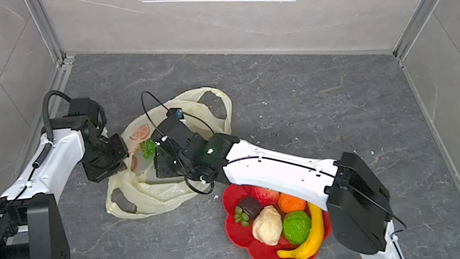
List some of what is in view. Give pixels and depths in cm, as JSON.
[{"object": "red flower shaped plate", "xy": [244, 237], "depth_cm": 83.5}, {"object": "dark brown fake fruit", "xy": [252, 205], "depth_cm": 84.0}, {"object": "green fake leaf vegetable", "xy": [297, 224], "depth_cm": 80.5}]
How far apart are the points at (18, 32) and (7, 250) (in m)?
0.75
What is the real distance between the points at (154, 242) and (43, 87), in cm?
67.0
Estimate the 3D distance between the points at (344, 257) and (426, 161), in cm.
37.2
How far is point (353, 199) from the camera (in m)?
0.49
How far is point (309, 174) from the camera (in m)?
0.53
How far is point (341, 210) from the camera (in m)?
0.48
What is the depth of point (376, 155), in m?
0.99
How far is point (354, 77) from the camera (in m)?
1.17
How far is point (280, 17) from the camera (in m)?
1.15
